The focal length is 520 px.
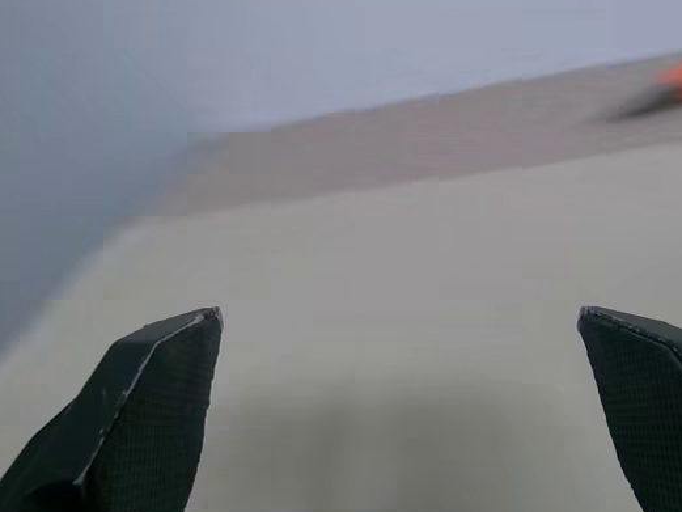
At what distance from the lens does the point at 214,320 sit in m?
0.10

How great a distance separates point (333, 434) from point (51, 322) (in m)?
0.23

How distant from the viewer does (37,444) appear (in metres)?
0.06

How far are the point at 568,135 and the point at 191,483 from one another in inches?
15.31

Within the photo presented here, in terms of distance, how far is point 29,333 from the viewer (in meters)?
0.32

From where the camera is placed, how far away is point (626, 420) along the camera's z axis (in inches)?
3.27

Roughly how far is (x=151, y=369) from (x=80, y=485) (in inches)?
0.73

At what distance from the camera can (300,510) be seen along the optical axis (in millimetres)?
164

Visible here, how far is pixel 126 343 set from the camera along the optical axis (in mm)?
76

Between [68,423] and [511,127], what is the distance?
427mm

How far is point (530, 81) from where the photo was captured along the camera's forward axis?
0.51 m

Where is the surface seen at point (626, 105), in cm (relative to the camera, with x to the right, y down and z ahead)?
(22.6, -12.0, 40.9)

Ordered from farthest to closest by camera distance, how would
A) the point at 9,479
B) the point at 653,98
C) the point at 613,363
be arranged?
the point at 653,98
the point at 613,363
the point at 9,479

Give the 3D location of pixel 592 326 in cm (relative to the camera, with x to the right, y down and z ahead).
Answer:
(4.7, 1.3, 9.5)

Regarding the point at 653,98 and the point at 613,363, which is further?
the point at 653,98

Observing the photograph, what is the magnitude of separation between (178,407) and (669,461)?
0.07 metres

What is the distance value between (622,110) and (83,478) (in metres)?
0.45

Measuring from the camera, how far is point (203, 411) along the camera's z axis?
0.298 feet

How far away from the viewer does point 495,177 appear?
363mm

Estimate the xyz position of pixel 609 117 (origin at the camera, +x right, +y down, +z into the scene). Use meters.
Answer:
(0.208, -0.108, 0.400)

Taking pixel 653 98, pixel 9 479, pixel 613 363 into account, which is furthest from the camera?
pixel 653 98
